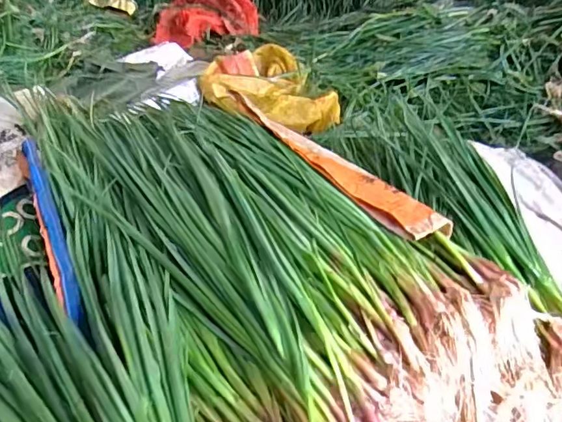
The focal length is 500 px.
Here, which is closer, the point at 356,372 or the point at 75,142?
the point at 356,372

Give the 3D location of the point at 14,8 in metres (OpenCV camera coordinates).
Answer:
(-0.805, -0.610, 1.514)

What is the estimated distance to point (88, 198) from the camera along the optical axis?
627 mm

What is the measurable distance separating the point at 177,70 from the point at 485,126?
92.7 centimetres

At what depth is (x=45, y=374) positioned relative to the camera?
1.478ft

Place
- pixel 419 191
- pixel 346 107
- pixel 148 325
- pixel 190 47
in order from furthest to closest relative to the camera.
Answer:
pixel 190 47 > pixel 346 107 > pixel 419 191 > pixel 148 325

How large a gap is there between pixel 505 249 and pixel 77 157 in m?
0.64

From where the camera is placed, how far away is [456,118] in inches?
55.20

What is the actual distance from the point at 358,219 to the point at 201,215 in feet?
0.70

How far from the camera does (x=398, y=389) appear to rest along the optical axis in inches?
20.72

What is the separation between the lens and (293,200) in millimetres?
639

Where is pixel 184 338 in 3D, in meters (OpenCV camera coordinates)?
(-0.106, 0.140, 0.550)

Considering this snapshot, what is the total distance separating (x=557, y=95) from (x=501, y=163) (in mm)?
574

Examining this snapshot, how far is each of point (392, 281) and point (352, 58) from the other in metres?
1.15

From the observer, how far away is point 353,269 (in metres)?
0.59

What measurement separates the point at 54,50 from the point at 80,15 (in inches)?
10.32

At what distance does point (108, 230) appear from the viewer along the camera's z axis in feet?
1.96

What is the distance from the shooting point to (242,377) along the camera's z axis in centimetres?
54.4

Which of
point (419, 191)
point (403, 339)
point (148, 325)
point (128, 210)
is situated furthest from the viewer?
point (419, 191)

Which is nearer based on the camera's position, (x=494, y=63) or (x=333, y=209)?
(x=333, y=209)

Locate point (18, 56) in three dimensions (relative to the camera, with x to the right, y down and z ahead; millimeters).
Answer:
(-753, -443, 1438)

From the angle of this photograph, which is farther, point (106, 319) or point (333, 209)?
point (333, 209)

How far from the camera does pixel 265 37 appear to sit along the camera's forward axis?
175.1cm
